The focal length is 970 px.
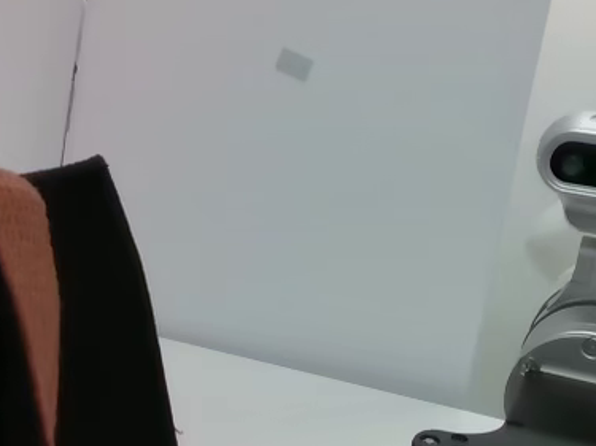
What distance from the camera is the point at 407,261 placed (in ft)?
2.777

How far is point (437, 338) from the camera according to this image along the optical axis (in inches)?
33.33

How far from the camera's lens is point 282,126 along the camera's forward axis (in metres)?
0.858

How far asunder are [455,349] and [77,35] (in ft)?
1.437

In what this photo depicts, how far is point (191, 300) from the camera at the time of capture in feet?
2.923

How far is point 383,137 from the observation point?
0.840 metres

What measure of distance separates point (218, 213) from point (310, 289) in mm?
109

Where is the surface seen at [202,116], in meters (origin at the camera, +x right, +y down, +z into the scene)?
(-0.085, -0.095, 0.874)

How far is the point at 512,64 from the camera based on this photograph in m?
0.813

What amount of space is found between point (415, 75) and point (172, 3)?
224mm

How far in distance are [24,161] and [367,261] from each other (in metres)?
0.304

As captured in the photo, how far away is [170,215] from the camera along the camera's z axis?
34.96 inches

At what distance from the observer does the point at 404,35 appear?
82.8 centimetres

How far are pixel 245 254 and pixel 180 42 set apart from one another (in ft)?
0.647

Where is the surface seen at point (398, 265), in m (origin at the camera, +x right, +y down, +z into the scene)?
(0.088, 0.038, 0.848)

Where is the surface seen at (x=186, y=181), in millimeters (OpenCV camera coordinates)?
(-101, -37, 882)

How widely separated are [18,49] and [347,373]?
1.278 feet

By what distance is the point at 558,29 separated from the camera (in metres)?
1.607
